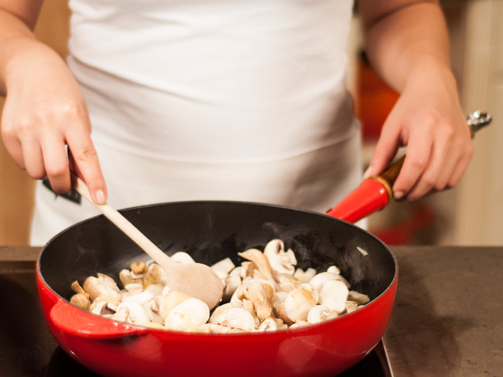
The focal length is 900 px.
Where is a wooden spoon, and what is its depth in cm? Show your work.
Pixel: (175, 271)
Edge pixels: (75, 187), (219, 300)
Apparent size = √((219 − 75)² + (300 − 187)²) = 183 px
Actual size ≈ 15.7 cm
Depth = focal length × actual size ÷ apparent size = 900 × 15.7 ÷ 183 = 77.2 cm
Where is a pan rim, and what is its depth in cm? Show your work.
Pixel: (212, 336)
Edge pixels: (36, 273), (397, 273)
Apparent size = 397 − 36 = 361 px
Actual size ≈ 24.2 cm
Depth = focal length × actual size ÷ apparent size = 900 × 24.2 ÷ 361 = 60.3 cm
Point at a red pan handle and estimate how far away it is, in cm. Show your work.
Pixel: (385, 183)
Edge pixels: (335, 217), (488, 114)
Apparent size = √((488 − 335)² + (217 − 114)²) = 184 px
Actual size ≈ 17.2 cm
Depth = focal length × actual size ÷ apparent size = 900 × 17.2 ÷ 184 = 84.1 cm
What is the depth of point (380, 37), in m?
1.074
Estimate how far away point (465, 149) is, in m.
0.896
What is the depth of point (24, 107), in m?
0.777
